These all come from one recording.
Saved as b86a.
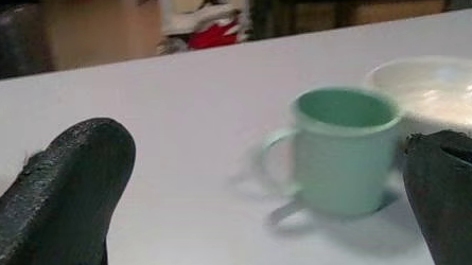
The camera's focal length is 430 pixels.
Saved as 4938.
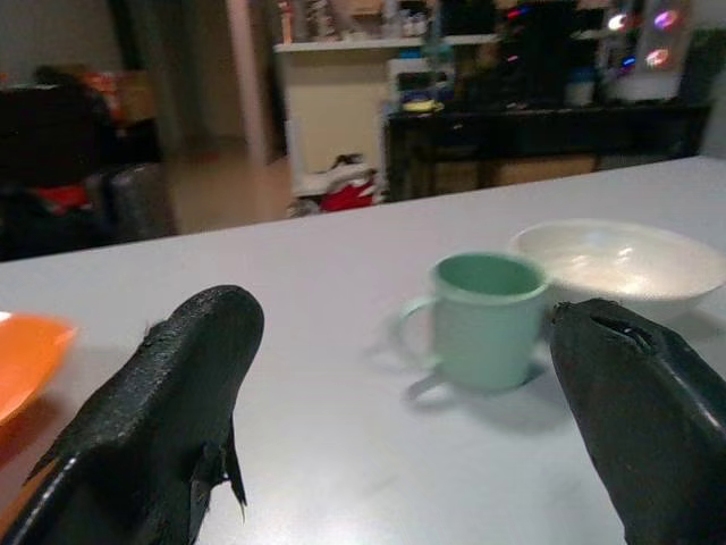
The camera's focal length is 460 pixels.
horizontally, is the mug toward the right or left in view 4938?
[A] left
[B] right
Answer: B
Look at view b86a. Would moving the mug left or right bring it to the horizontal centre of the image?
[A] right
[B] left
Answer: B
